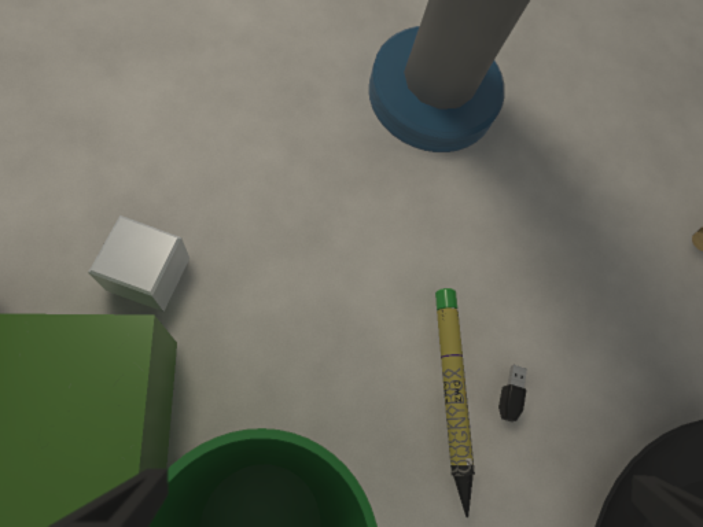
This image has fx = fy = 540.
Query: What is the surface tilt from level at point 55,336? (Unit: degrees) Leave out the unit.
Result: 0
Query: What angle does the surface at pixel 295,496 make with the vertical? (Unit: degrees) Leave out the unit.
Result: 90
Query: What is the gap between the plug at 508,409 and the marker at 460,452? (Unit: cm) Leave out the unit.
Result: 2.0
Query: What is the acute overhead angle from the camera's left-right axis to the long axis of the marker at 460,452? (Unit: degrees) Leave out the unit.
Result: 88
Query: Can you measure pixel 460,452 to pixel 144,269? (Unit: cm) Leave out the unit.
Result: 18.8
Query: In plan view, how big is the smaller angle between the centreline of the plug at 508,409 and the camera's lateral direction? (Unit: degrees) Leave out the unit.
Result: 74
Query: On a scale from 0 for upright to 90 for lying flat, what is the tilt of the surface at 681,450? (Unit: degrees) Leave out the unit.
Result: 61
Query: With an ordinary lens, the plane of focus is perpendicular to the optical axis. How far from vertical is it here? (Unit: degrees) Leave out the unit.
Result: 69
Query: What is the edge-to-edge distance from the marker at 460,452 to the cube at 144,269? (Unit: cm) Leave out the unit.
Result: 14.4
